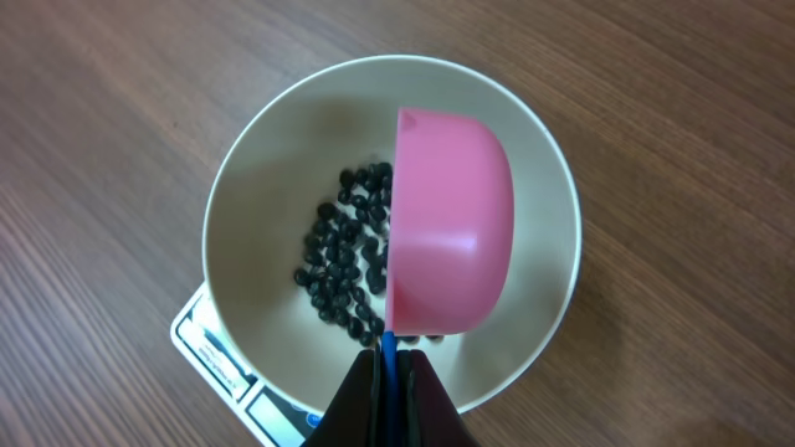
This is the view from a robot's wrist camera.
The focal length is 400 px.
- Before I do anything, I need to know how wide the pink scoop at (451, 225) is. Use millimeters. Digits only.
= 28
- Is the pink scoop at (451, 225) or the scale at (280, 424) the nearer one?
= pink scoop
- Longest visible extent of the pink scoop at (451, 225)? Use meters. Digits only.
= 0.053
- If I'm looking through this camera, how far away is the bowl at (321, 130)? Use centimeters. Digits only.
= 23.1
